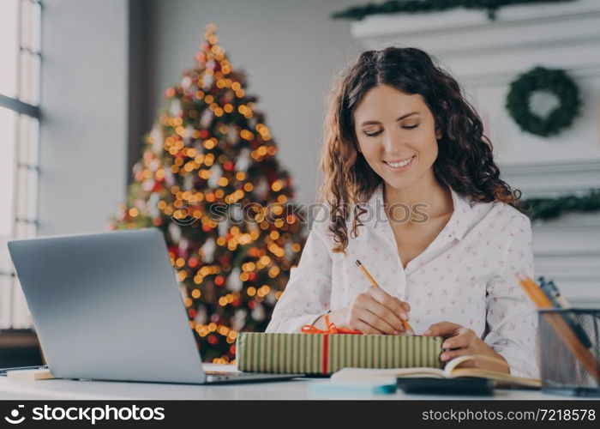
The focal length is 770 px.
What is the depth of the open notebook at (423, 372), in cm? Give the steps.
Opposite edges: (330, 376), (540, 381)
Actual size ≈ 27.0 cm
Apparent size = √((540 - 330)² + (381 - 376)²) = 210 px
Depth = focal length · actual size / apparent size = 770 · 27.0 / 210 = 99.0 cm
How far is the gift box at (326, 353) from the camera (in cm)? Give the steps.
Opposite edges: (235, 353), (439, 357)
Actual size ≈ 31.2 cm
Apparent size = √((439 - 235)² + (357 - 353)²) = 204 px
Depth = focal length · actual size / apparent size = 770 · 31.2 / 204 = 117.8 cm
